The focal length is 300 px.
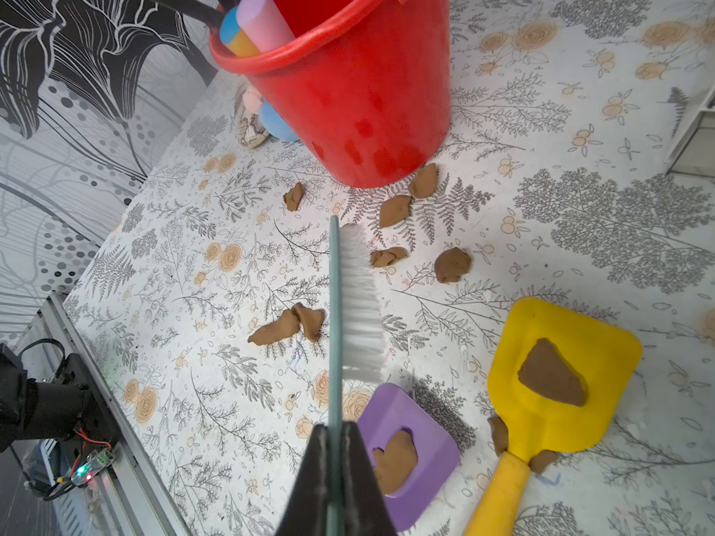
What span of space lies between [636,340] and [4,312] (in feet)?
2.99

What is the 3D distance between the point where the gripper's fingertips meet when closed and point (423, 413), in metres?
0.16

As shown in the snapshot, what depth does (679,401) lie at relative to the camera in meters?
0.20

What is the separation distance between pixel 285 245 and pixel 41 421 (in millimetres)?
355

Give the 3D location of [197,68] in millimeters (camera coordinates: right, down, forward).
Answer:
(-363, -419, 651)

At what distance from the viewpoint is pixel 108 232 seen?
616mm

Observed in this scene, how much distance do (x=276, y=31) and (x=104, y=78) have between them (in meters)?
0.57

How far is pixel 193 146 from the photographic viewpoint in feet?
1.82

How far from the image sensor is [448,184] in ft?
1.04

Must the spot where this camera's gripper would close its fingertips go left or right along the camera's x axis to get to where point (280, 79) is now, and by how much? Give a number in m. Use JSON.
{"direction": "left", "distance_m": 0.050}

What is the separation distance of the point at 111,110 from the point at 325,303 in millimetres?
602

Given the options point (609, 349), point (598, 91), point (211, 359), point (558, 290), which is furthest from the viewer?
point (211, 359)

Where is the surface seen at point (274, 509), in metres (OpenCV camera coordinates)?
(-0.075, 0.200, 0.261)

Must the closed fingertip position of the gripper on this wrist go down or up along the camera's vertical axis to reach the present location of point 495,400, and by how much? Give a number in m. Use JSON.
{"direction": "down", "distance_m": 0.040}

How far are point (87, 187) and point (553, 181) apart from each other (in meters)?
0.78

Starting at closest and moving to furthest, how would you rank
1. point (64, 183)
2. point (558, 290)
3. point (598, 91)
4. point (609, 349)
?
point (609, 349), point (558, 290), point (598, 91), point (64, 183)

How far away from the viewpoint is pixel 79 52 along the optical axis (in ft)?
1.62

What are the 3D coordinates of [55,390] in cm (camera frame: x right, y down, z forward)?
(-38.9, 14.7, 35.5)

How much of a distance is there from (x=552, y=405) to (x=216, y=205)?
1.534ft

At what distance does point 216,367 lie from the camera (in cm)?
34.2

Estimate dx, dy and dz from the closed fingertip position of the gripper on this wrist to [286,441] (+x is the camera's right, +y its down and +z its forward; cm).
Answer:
(-6.1, 10.3, 18.5)

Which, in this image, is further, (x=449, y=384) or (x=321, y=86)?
(x=449, y=384)

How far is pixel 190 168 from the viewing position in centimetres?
53.1

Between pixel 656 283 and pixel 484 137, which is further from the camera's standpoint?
pixel 484 137

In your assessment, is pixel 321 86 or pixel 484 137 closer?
pixel 321 86

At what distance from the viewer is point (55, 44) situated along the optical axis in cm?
46.7

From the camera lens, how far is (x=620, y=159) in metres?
0.27
